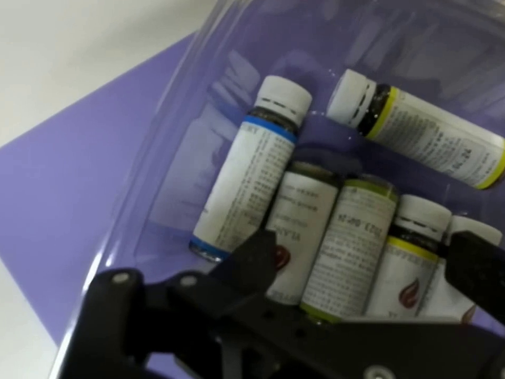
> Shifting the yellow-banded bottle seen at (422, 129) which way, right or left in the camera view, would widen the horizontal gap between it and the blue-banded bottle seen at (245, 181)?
Right.
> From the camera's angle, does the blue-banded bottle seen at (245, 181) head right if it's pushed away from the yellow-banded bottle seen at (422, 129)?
No.
